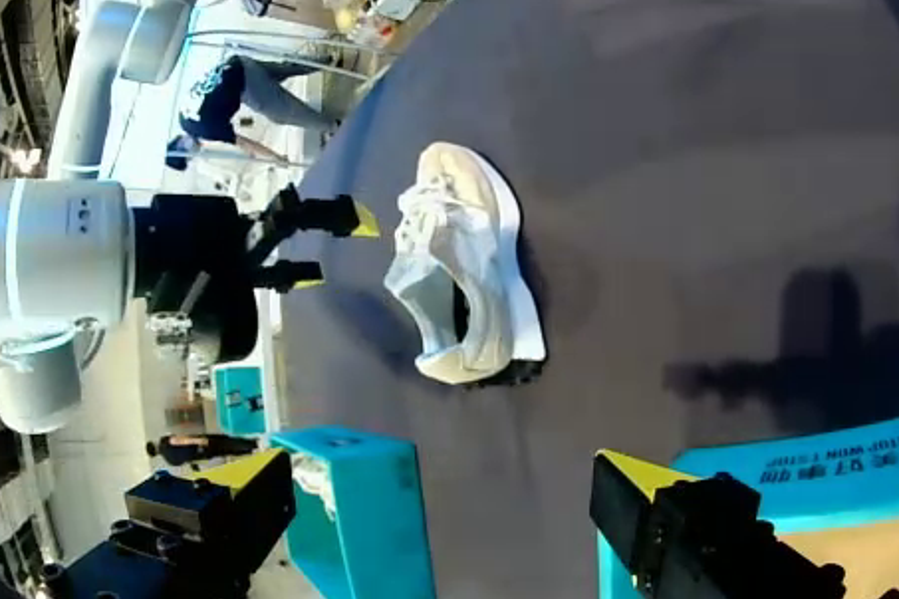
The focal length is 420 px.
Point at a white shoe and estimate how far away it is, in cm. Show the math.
Pixel: (461, 215)
Opposite edges: (387, 275), (514, 251)
Apparent size = sqrt((514 - 387)^2 + (275 - 251)^2) = 129 px
Physical size: about 13.3 cm
Depth = focal length * physical size / apparent size = 420 * 13.3 / 129 = 43.3 cm
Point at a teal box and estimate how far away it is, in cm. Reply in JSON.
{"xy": [364, 558], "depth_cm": 50.8}
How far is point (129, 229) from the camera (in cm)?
19.7
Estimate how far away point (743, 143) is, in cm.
24.8
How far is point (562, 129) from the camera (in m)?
0.392
